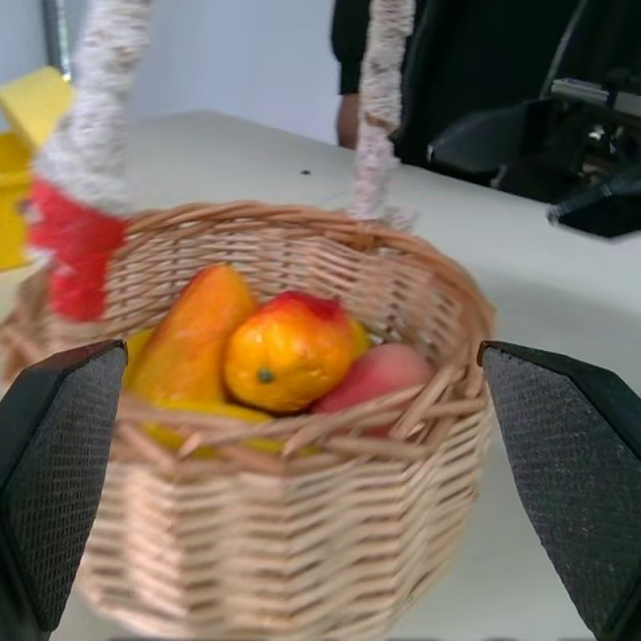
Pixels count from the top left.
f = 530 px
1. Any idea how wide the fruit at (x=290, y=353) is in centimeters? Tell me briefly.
About 6.1 centimetres.
